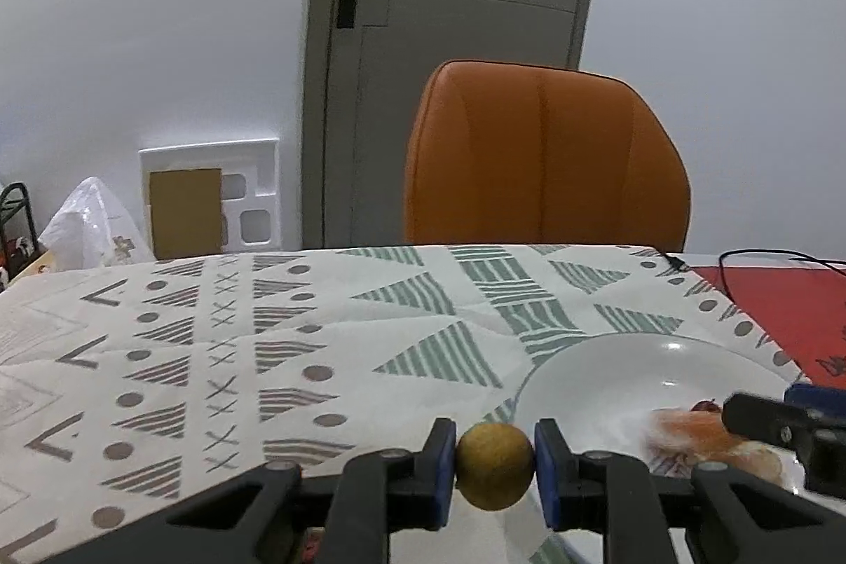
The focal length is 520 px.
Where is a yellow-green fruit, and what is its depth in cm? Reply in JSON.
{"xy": [493, 454], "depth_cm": 12.9}
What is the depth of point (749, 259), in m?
0.60
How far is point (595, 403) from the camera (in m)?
0.30
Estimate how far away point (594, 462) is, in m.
0.11
